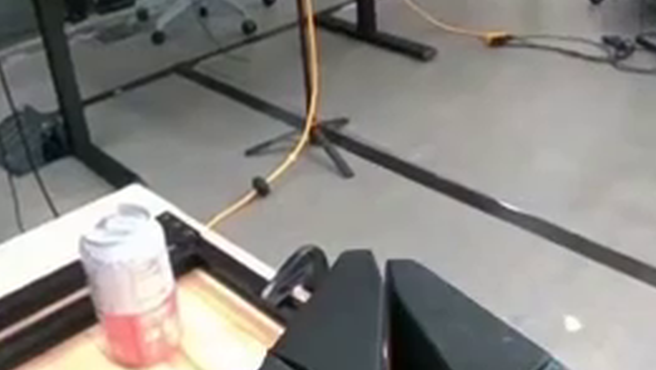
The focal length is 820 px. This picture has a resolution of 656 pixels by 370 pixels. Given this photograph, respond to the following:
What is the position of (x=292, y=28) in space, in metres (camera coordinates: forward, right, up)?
(3.776, -0.164, 0.732)

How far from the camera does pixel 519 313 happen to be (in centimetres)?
198.7

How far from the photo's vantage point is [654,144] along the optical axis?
104.40 inches

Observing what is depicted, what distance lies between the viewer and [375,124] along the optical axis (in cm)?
292.7

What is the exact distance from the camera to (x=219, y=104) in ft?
10.395

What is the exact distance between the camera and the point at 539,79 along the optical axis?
123.44 inches

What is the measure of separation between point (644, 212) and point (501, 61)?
116.2cm

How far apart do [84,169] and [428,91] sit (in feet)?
4.279

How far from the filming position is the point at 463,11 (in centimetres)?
385.1

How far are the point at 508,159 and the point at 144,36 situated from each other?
1986mm

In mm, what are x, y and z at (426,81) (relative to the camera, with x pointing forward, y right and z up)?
(3194, 386, 409)

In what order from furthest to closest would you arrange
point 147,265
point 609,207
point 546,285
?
point 609,207
point 546,285
point 147,265

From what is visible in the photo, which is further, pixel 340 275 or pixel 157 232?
pixel 157 232

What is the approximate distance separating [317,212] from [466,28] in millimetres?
1594

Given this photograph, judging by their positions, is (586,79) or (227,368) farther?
(586,79)

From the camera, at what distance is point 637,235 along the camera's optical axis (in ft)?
7.300

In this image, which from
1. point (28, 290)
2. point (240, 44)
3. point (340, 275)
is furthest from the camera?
point (240, 44)

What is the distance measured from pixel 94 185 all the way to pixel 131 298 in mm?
2124

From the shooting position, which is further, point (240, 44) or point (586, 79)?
point (240, 44)

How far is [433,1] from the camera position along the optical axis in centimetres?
398.7

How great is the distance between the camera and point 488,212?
237.6cm

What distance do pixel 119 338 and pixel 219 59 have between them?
297.8 centimetres

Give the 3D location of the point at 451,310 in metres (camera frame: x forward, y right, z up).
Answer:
(0.086, 0.013, -0.013)
